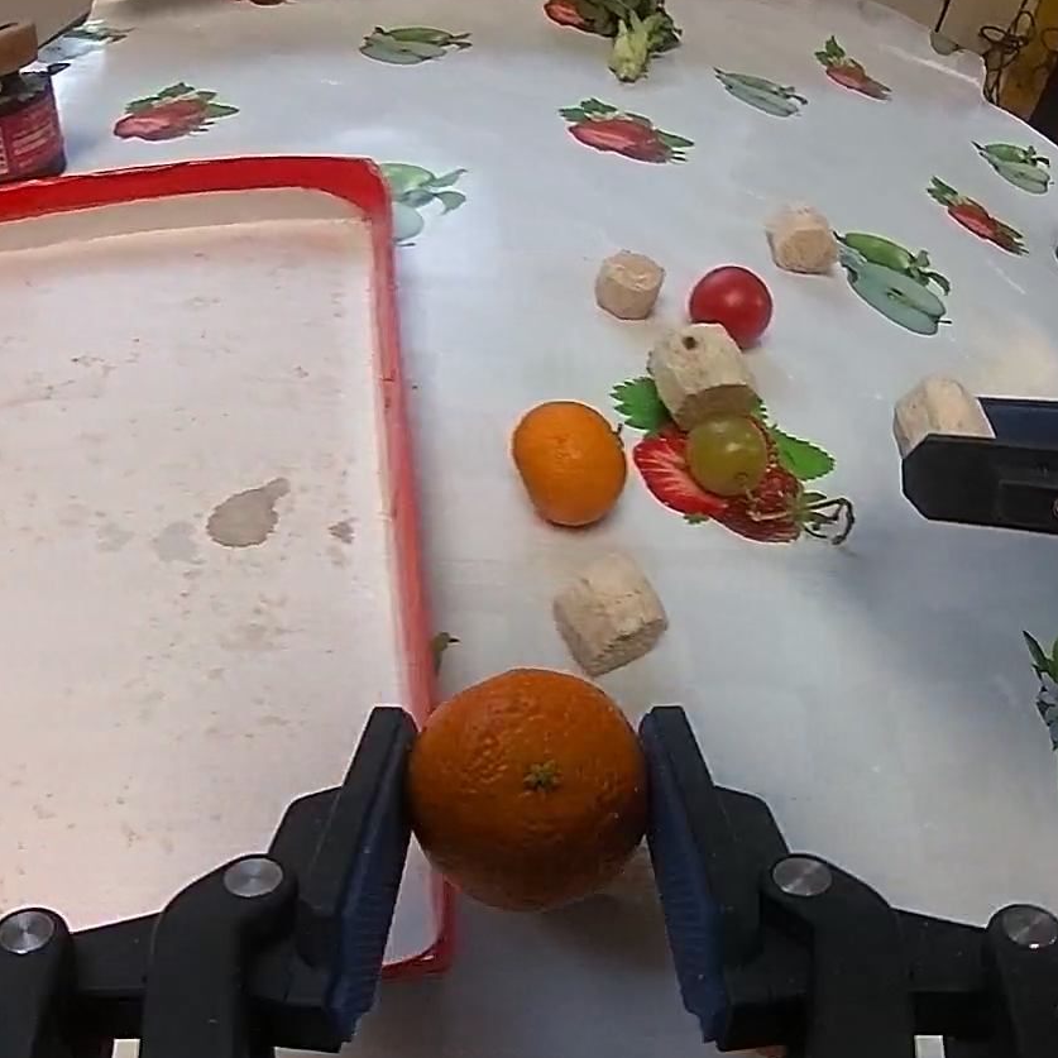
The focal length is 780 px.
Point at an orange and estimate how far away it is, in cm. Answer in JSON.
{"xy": [525, 770], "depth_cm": 10.0}
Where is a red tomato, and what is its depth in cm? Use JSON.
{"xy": [728, 296], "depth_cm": 28.1}
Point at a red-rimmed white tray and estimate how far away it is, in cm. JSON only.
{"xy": [75, 593], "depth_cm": 19.0}
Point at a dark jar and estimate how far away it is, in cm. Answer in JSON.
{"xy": [5, 125], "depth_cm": 28.3}
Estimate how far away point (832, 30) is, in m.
0.608
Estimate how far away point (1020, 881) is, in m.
0.176
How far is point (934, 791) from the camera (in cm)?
19.2
